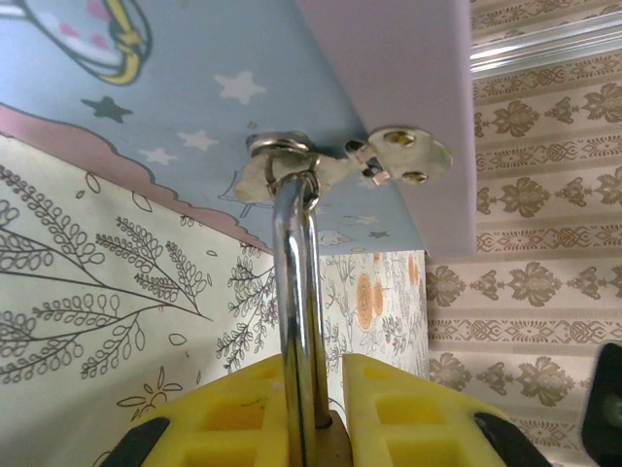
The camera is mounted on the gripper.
In the image seen by the wrist camera, must the arm shift upward or downward to aim at the metal hasp at [282, 148]?

up

For the metal hasp at [282, 148], what's the left/right correction for the gripper in centimeters?

0.7 left

Is the separation between the padlock at [296, 292] and the tool tip below 3 centimeters?

Nope

